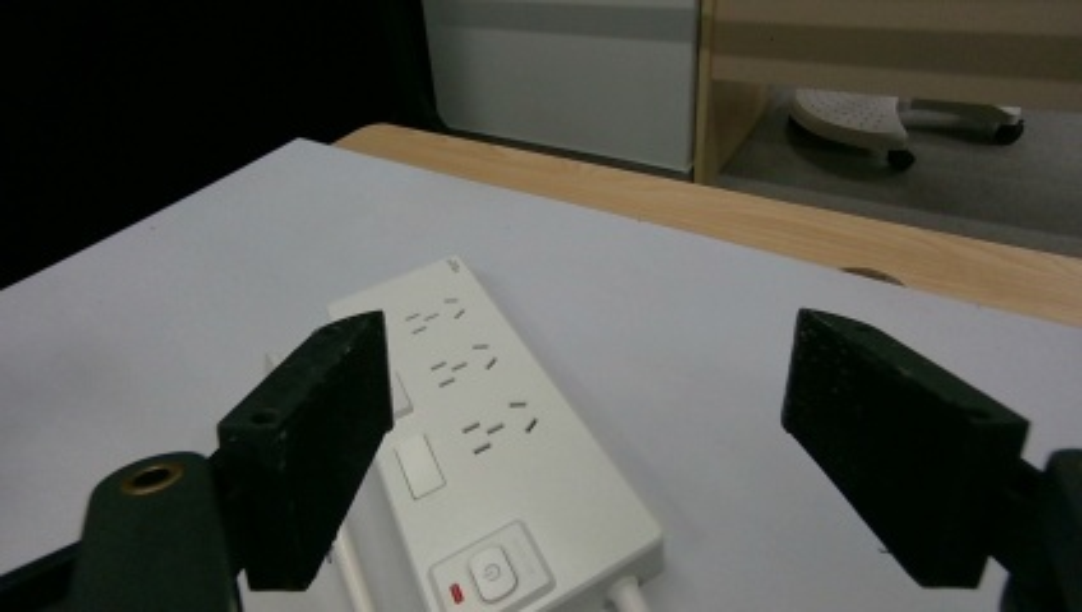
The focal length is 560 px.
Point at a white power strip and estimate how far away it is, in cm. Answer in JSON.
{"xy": [526, 526], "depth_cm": 20.5}
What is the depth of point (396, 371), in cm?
27.5
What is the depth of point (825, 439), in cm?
9.2
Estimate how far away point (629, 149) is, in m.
1.538
